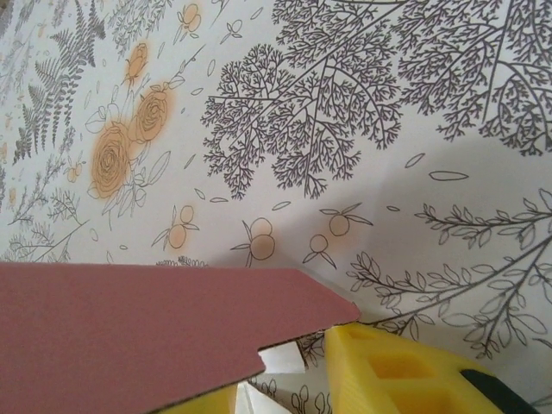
Work out how far the spot at pixel [284, 209] is from the camera's viewpoint. Tell me briefly.
Answer: Somewhere near 0.117 metres.
How far does the spot at pixel [448, 242] lie from the point of view of this shot? Tell me briefly.
Answer: It's 0.086 metres away.
For this image, determine the depth of the spot at pixel [284, 386]. Tell me briefly.
Answer: I'd estimate 0.108 metres.
